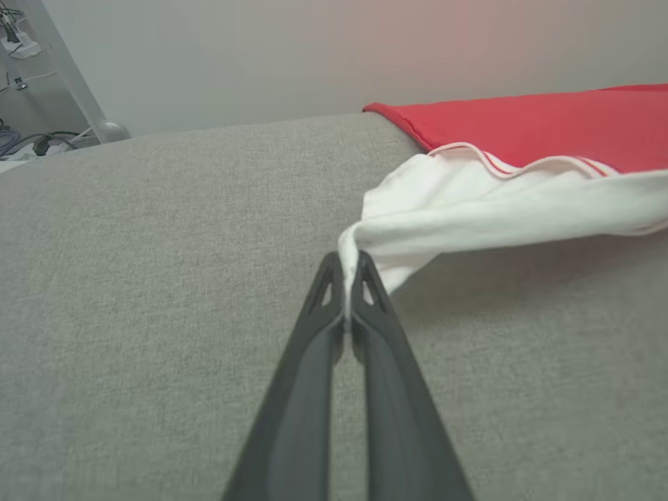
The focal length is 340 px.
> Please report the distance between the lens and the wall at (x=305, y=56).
It's 470 millimetres away.
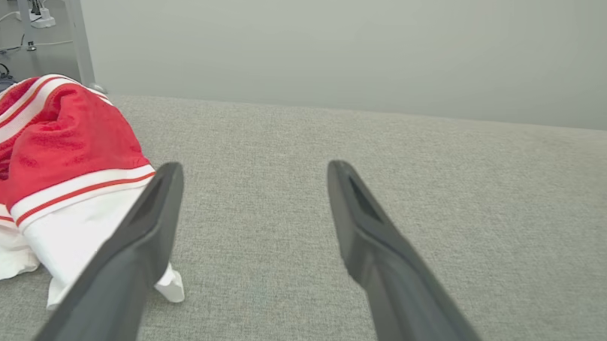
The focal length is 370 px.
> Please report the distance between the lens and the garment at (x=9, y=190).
It's 205 millimetres away.
